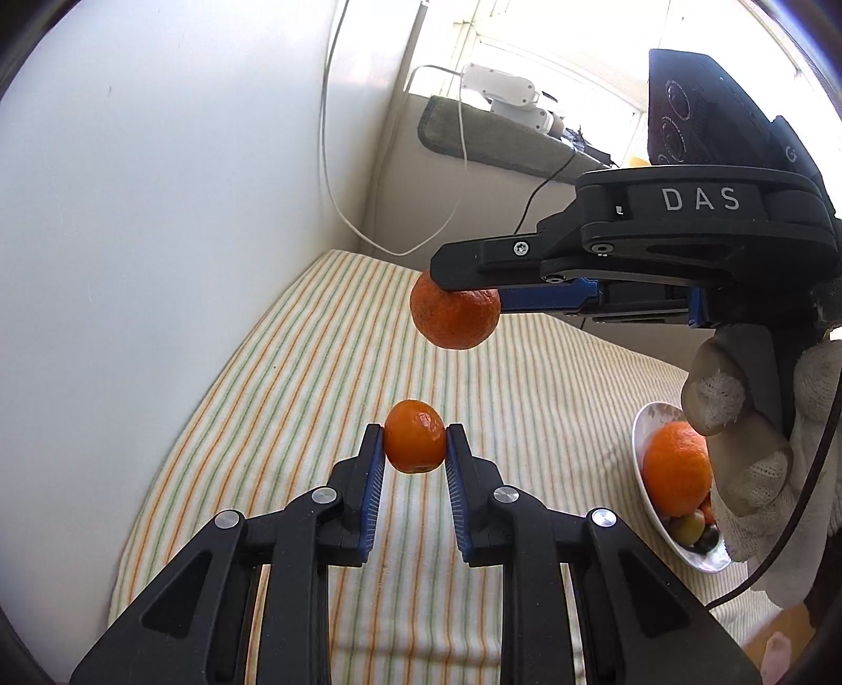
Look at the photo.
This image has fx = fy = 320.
I need the small orange at <414, 444> at the striped cloth at <274, 380>. Do I move it left or right in the picture?
Left.
For moving the bigger orange at <455, 319> to the small orange at <414, 444>, state the direction in the image: up or down.
Down.
Which horizontal direction in the frame leads the striped cloth at <274, 380> to the bigger orange at <455, 319>?
Right.
When the small orange at <414, 444> is moved over to the striped cloth at <274, 380>, does it end up farther from the camera or closer to it?
Farther.
